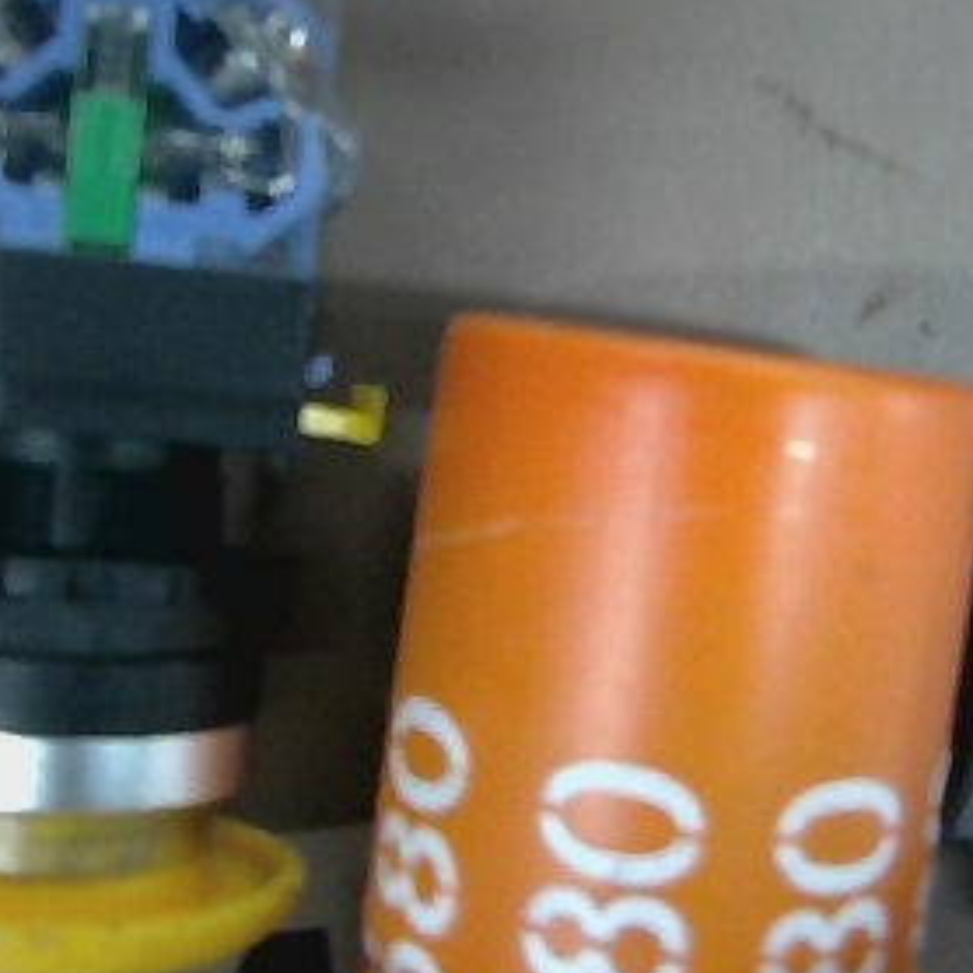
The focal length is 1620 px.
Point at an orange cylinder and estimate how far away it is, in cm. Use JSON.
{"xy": [687, 593], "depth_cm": 11.1}
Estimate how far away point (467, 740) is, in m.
0.117
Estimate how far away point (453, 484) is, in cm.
12.2
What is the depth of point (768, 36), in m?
0.164
